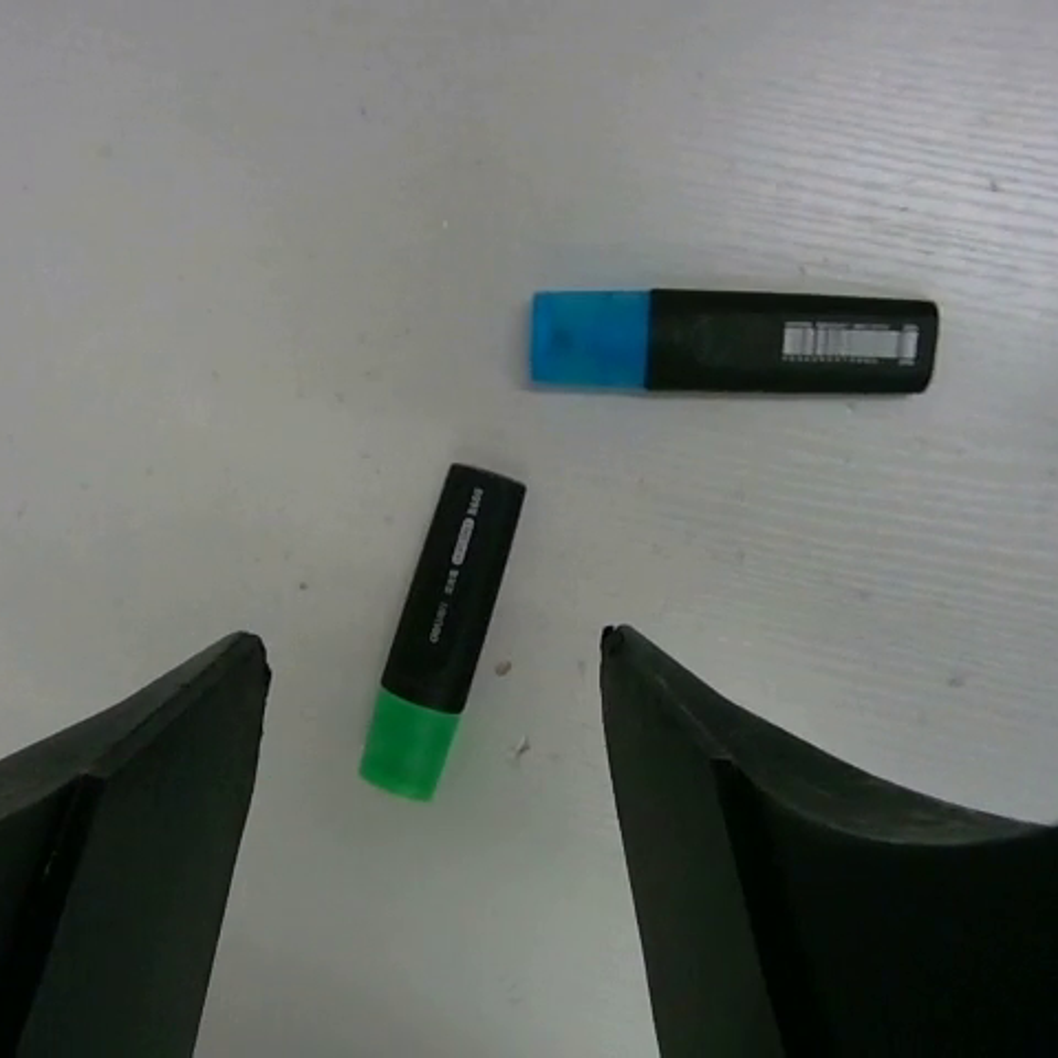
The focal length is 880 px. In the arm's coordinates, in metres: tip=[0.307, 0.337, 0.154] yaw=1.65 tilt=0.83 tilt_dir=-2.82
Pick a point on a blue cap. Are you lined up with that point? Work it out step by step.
Blue cap: pixel (587, 331)
Spot straight below the gripper: (547, 569)
Gap right in the image ≈ 0.015 m
Gap up in the image ≈ 0.066 m
Image right, in the arm's axes = (cos(yaw), sin(yaw)) = (cos(1.65), sin(1.65)) = (-0.079, 0.997)
Image up, in the arm's axes = (-sin(yaw), cos(yaw)) = (-0.997, -0.079)
Move = gap right × image right + gap up × image up = 0.015 × (-0.079, 0.997) + 0.066 × (-0.997, -0.079) = (-0.067, 0.010) m
New position = tip + move = (0.307, 0.337) + (-0.067, 0.010) = (0.240, 0.347) m
Length of the move = √((-0.067)² + 0.010²) = 0.068 m
Lined up (within 0.02 m)? 0.068 ≥ 0.02, so no
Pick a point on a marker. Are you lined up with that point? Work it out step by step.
Marker: pixel (450, 600)
Spot straight below the gripper: (547, 569)
Gap right in the image ≈ -0.027 m
Gap up in the image ≈ -0.008 m
Image right, in the arm's axes = (cos(yaw), sin(yaw)) = (cos(1.65), sin(1.65)) = (-0.079, 0.997)
Image up, in the arm's axes = (-sin(yaw), cos(yaw)) = (-0.997, -0.079)
Move = gap right × image right + gap up × image up = -0.027 × (-0.079, 0.997) + (-0.008) × (-0.997, -0.079) = (0.010, -0.026) m
New position = tip + move = (0.307, 0.337) + (0.010, -0.026) = (0.317, 0.311) m
Length of the move = √(0.010² + (-0.026)²) = 0.028 m
Lined up (within 0.02 m)? 0.028 ≥ 0.02, so no
